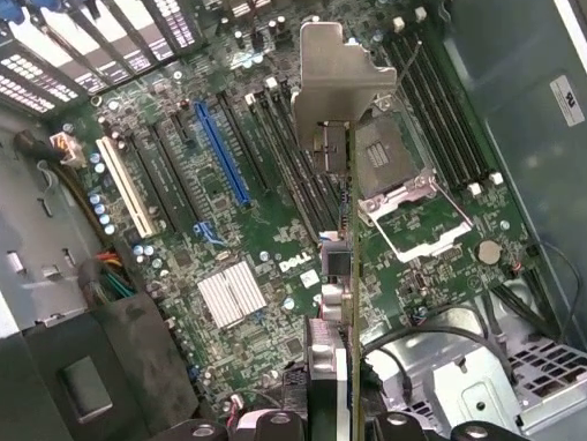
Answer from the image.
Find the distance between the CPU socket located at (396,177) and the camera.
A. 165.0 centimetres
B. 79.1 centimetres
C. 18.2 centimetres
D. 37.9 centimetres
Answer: D.
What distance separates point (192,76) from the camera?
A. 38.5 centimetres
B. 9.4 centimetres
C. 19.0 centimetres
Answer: A.
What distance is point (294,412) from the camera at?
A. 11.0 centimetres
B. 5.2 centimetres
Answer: A.
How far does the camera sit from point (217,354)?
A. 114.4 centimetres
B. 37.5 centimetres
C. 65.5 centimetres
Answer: B.
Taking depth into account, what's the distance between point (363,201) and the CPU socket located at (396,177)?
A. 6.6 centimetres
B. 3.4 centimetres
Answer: B.
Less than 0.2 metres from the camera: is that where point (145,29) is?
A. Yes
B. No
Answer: B.
